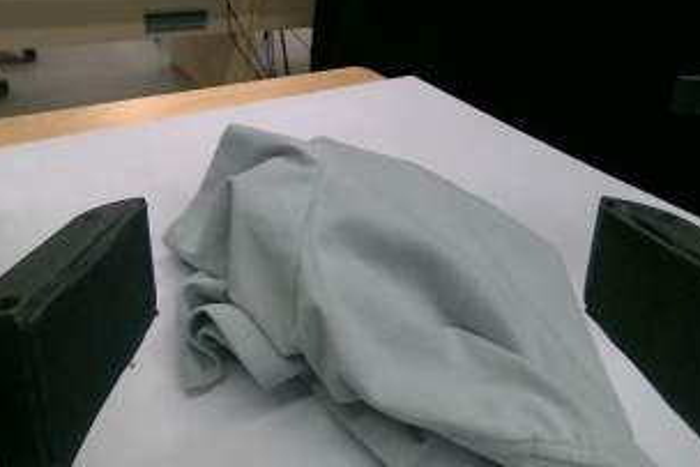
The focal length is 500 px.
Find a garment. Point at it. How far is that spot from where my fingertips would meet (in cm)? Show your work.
Where the fingertips would meet: at (360, 224), depth ≈ 11.4 cm
Garment: at (374, 288), depth ≈ 26.2 cm
Ahead = object depth - fingertip depth = 26.2 - 11.4 = 14.8 cm
Right of the fingertips ≈ 2.0 cm
Down from the fingertips ≈ 4.4 cm
Distance = √(ahead² + right² + down²) = √(14.8² + 2.0² + 4.4²) = 15.6 cm
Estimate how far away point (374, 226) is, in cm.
27.8
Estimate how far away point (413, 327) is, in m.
0.250
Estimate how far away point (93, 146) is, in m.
0.446
